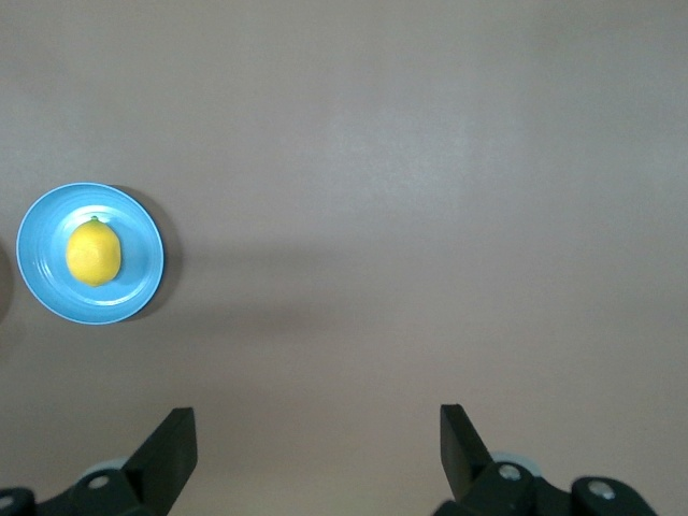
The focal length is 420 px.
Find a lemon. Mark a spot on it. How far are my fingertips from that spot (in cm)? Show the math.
Where the fingertips would meet: pixel (319, 411), depth ≈ 16.4 cm
Lemon: pixel (94, 252), depth ≈ 53.2 cm
Forward = object depth − fingertip depth = 53.2 − 16.4 = 36.8 cm
Right of the fingertips ≈ -31.4 cm
Down from the fingertips ≈ -7.0 cm
Total distance = √(forward² + right² + down²) = √(36.8² + (-31.4)² + (-7.0)²) = 48.9 cm
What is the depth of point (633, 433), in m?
0.654
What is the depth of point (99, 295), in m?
0.588
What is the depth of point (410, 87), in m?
0.572
